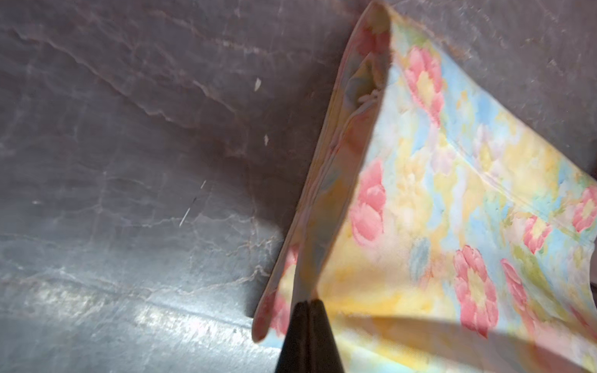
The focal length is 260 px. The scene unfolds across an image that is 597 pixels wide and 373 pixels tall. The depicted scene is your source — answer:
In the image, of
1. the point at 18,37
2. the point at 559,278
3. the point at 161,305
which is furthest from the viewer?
the point at 559,278

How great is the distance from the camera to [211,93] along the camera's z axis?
0.134 meters

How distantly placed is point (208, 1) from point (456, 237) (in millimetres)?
195

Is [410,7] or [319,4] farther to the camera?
[410,7]

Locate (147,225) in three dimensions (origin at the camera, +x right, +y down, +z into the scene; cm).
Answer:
(-7.4, 1.7, 13.2)

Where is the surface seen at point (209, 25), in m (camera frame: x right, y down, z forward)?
(-0.045, -0.077, 0.129)

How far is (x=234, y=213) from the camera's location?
14.8 centimetres

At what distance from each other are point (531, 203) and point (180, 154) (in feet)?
0.920

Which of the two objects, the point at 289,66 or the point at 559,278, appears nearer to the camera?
the point at 289,66

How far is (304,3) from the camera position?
14.6 centimetres

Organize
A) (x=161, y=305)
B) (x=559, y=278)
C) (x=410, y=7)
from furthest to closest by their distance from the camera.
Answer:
(x=559, y=278) > (x=410, y=7) > (x=161, y=305)

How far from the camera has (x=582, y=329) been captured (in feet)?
0.755

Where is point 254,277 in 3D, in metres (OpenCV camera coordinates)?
(-0.026, 0.050, 0.159)

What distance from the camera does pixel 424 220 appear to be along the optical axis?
0.149 m

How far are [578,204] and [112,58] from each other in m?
0.391

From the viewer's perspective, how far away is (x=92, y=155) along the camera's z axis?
119 millimetres

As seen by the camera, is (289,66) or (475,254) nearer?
(289,66)

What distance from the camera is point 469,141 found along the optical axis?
176mm

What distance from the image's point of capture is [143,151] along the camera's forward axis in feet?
0.416

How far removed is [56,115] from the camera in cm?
11.2

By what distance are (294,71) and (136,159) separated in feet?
0.308

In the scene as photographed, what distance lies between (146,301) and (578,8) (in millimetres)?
482

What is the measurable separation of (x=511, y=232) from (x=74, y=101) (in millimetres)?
297
